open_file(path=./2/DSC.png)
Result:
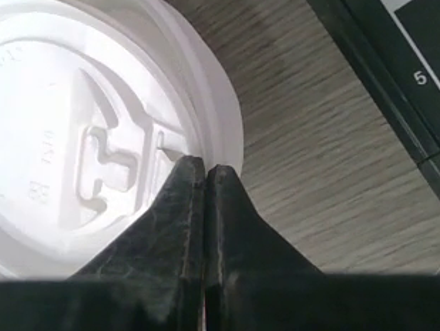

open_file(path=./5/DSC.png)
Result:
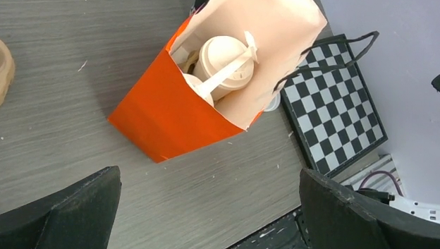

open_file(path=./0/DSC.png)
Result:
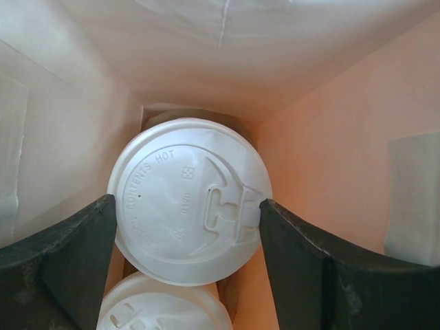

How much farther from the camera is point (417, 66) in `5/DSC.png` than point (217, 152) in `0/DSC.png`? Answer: 60.0 cm
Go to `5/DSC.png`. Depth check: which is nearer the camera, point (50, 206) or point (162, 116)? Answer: Point (50, 206)
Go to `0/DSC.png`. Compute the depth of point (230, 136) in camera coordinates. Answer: Around 15.4 cm
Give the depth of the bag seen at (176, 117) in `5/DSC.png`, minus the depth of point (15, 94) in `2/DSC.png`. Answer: 19.0 cm
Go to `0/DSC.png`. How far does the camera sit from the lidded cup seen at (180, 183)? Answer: Around 14.7 cm
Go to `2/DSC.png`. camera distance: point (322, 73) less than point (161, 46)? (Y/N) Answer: N
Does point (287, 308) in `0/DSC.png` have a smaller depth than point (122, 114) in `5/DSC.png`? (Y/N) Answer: Y
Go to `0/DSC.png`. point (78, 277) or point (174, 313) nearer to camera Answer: Point (78, 277)
